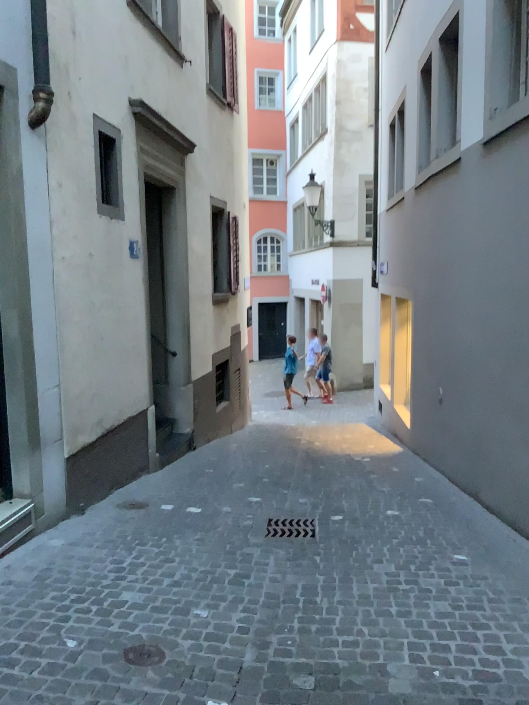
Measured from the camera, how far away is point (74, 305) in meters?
4.35

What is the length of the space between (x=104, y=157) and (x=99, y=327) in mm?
1451

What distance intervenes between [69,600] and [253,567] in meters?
1.06

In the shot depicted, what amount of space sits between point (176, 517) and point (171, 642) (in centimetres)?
174

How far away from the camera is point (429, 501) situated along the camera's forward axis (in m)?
4.84

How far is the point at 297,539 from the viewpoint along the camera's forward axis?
396cm

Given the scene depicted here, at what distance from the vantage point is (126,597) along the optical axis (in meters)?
3.00

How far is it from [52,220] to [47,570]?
7.28 ft

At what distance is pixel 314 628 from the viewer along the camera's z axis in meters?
2.74

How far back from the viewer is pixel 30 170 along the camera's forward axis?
11.9 ft

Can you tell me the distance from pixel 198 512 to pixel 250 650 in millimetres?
1976

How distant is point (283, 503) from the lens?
4.78 meters

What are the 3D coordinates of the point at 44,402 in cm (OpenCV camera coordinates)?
(-142, 37, 381)

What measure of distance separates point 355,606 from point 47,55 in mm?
3722

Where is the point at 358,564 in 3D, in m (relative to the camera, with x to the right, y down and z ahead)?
(0.57, 1.31, 3.51)

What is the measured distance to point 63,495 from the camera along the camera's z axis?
418 centimetres

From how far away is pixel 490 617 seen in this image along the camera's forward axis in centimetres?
283

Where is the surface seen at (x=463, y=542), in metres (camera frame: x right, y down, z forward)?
(1.32, 1.31, 3.90)
